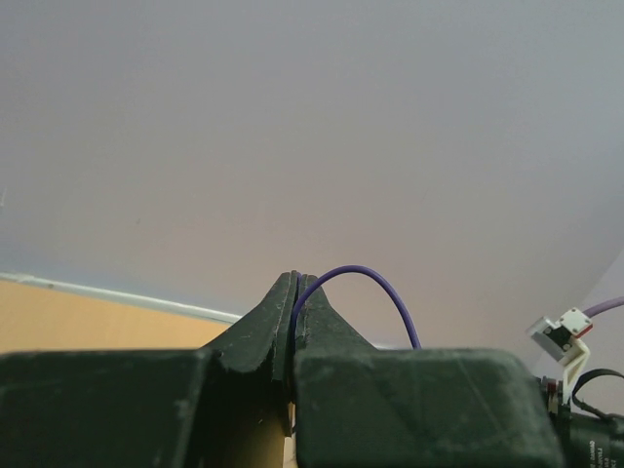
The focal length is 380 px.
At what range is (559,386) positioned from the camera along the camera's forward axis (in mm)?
332

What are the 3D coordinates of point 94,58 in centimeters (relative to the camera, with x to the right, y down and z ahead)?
(-27.6, -22.6, 47.1)

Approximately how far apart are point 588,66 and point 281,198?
0.558 metres

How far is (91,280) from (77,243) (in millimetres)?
66

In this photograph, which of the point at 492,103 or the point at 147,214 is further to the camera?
the point at 492,103

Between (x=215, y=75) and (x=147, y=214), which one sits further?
(x=147, y=214)

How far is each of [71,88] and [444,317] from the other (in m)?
0.764

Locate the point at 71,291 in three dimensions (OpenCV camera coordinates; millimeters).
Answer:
(-375, 79, 582)

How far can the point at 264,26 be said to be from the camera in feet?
1.630

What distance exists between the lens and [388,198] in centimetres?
65.6

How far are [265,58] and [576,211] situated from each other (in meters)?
0.676

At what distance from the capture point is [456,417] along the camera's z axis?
30 millimetres

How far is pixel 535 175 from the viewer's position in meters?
0.706

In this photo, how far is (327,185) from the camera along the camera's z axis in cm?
62.0

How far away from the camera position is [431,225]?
0.702m

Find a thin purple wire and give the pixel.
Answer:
(366,271)

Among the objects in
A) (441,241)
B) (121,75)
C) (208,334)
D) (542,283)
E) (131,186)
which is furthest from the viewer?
(542,283)

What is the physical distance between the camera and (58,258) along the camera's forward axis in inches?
22.57
